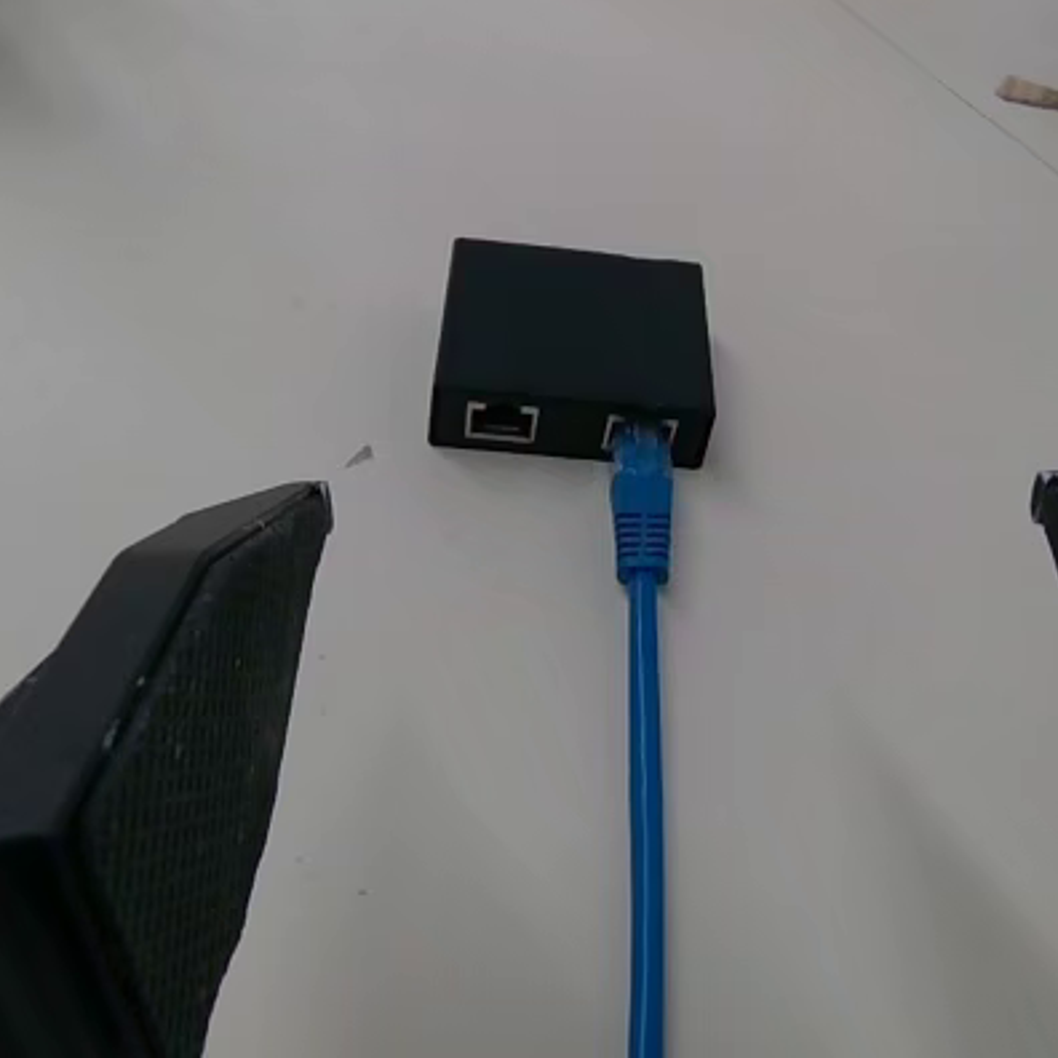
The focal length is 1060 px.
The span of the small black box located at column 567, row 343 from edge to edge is 5.4 centimetres.
